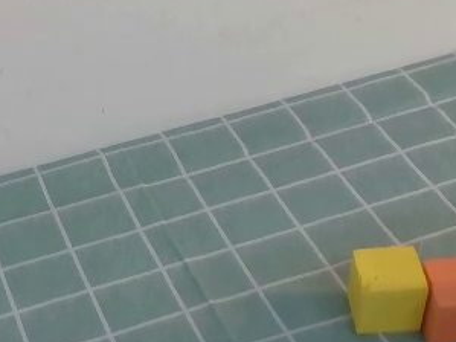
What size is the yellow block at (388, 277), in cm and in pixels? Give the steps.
True span ≈ 4.8 cm
Edges: (387, 248), (390, 332)
Span in pixels = √((390 - 387)² + (332 - 248)²) = 84 px
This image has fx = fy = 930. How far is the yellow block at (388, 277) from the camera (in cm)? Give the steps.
Depth = focal length × true span / span in pixels = 930 × 4.8 / 84 = 53.1 cm
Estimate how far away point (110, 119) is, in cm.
67.0
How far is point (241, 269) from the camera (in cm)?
58.2
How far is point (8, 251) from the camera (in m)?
0.609
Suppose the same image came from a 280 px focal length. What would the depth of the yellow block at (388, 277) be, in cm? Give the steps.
Depth = focal length × true span / span in pixels = 280 × 4.8 / 84 = 16.0 cm
